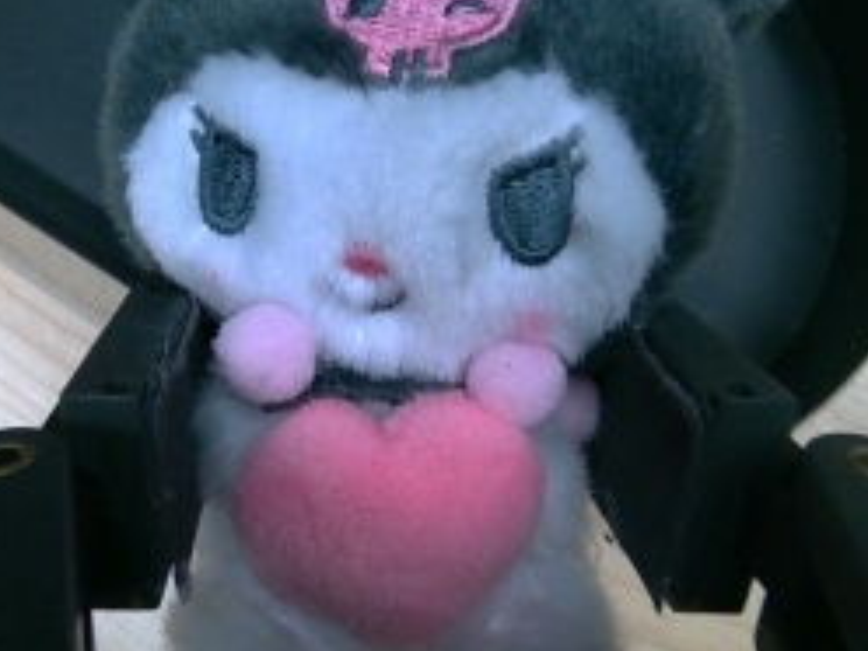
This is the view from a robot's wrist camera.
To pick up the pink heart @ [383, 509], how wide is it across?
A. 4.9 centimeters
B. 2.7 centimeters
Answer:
B.
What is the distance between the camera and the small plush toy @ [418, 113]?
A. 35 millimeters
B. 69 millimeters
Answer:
B.
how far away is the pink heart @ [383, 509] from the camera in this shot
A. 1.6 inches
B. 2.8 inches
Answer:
B.
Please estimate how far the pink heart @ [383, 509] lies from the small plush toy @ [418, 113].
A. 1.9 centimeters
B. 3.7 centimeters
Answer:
B.
